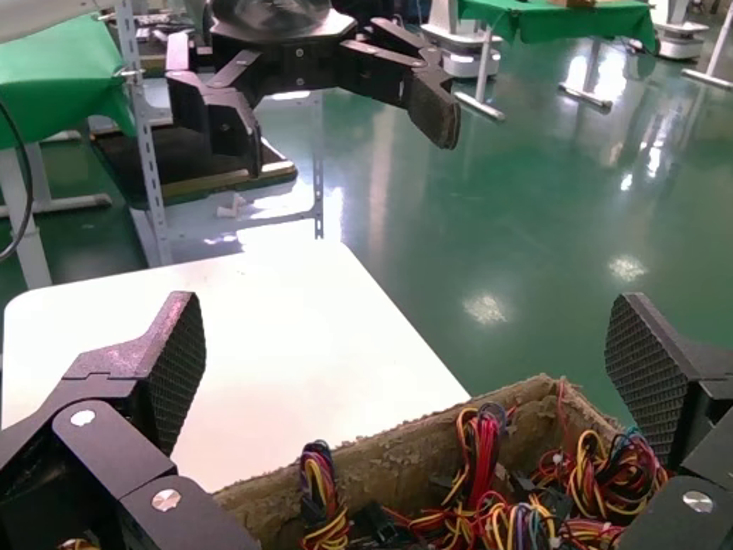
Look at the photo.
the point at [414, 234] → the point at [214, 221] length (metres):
1.03
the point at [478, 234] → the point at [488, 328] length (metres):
0.61
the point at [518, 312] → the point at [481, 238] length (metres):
0.49
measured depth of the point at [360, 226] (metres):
2.56
